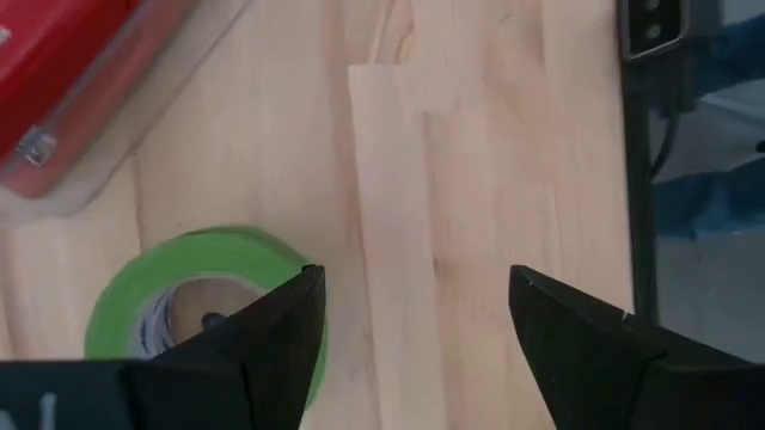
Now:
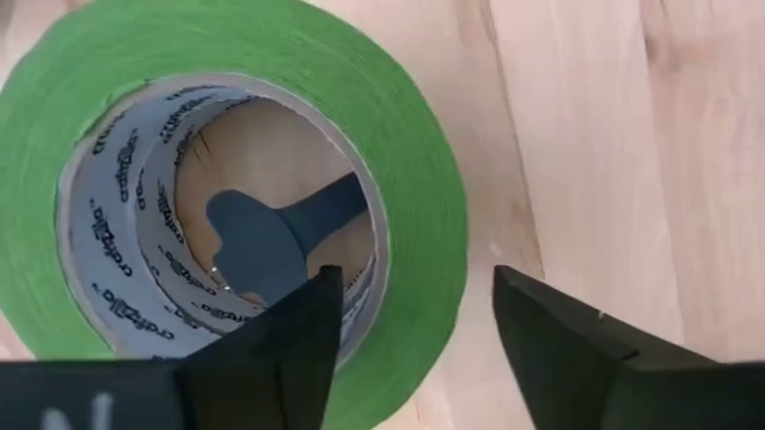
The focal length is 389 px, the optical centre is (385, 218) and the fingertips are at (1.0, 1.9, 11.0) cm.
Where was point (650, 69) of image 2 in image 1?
[435, 275]
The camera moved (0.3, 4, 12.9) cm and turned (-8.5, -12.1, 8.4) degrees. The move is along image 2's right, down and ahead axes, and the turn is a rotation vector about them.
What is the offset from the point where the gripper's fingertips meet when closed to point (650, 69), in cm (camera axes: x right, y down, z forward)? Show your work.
In image 1: (435, 275)
Lens distortion: small
With the camera's turn undone = (435, 275) rotated by (8.5, 12.1, -8.4) degrees = (525, 204)
Shift in y = 204 - 69 = 135 px
Pixels from centre = 204 - 218 = -14 px
Depth = (focal length * move down - pixels from centre * move ahead) / shift = (389 * 4 - (-14) * 12.9) / 135 = (1556 - (-180.6)) / 135 = 1736.6 / 135 = 12.9 cm
Right of the camera = (x - centre x) * depth / focal length = (650 - 385) * 12.9 / 389 = 8.8 cm
Down from the camera = (y - centre y) * depth / focal length = (69 - 218) * 12.9 / 389 = -4.9 cm
Offset = (right, down, depth) - fingertips = (8.8, -4.9, 12.9) - (1.0, 1.9, 11.0) = (7.8, -6.8, 1.9) cm
Between the fingers? no
